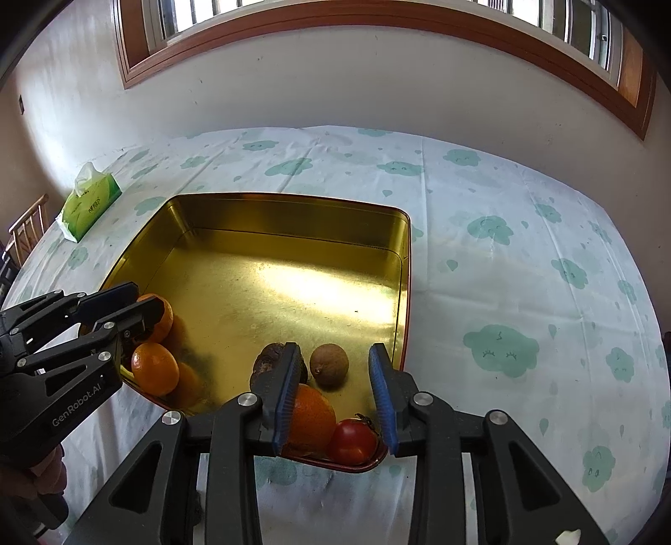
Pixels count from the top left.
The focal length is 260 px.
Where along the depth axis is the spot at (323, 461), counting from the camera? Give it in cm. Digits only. 9.5
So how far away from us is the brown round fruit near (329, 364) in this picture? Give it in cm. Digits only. 15.2
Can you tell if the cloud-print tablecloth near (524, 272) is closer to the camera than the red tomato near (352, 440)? no
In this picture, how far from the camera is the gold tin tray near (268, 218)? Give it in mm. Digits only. 226
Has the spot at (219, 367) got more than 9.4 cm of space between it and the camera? yes
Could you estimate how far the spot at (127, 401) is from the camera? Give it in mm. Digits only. 145
